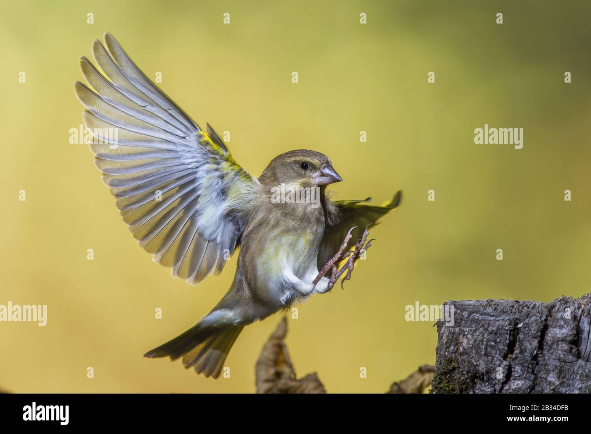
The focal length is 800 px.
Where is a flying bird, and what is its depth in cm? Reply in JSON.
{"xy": [216, 208], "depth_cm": 37.7}
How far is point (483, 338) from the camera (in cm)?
29.5
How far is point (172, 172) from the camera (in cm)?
36.6
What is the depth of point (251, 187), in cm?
37.6
